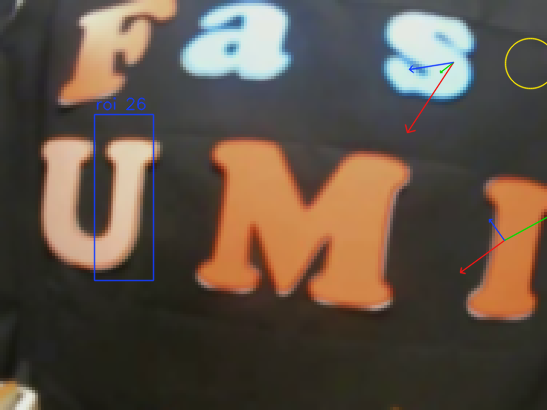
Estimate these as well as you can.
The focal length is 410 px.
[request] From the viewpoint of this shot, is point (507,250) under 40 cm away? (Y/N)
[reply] N
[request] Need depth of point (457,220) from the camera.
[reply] 69.2 cm
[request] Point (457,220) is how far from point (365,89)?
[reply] 32.5 cm
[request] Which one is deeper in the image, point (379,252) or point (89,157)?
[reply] point (89,157)
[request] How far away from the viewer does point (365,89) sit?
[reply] 73.8 cm
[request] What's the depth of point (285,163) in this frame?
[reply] 74.2 cm
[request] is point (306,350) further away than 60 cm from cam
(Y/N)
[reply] Y
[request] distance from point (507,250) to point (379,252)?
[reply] 25.0 cm
